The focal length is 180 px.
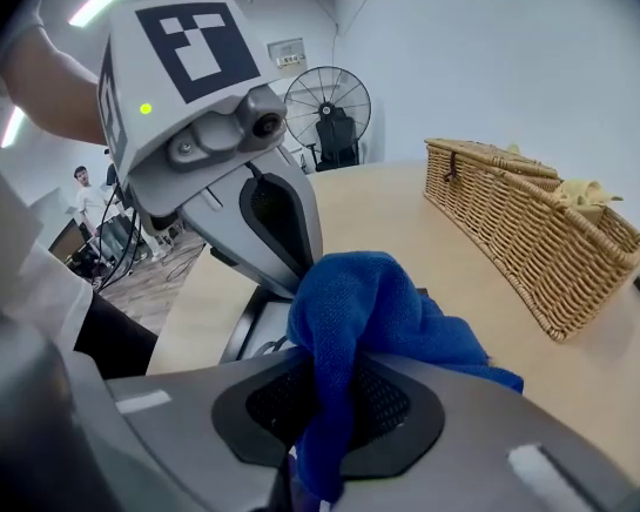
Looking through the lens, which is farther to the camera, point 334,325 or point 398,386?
point 334,325

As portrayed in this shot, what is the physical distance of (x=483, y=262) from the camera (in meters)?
0.142

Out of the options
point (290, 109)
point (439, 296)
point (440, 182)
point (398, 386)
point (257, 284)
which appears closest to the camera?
point (398, 386)

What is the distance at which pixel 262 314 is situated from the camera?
0.481ft

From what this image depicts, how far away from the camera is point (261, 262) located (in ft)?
0.348

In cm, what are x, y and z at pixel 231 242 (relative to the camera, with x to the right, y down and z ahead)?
(-5.0, -0.8, 9.6)

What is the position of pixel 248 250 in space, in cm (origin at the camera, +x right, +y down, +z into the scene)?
(-4.2, -0.3, 10.1)

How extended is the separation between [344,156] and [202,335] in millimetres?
2274

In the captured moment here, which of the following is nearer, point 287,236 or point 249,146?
point 249,146

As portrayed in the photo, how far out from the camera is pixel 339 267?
106 mm

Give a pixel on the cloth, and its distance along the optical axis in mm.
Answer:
(365,314), 96 mm

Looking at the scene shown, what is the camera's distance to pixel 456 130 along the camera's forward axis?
2.116 ft

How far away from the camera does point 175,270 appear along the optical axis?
1845 mm

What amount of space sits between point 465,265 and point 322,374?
0.168 m

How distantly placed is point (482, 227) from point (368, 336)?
0.182m

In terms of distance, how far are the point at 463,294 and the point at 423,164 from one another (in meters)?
0.496

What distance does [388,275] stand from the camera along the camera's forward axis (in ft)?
0.340

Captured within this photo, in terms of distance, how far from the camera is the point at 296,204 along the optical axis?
127 mm
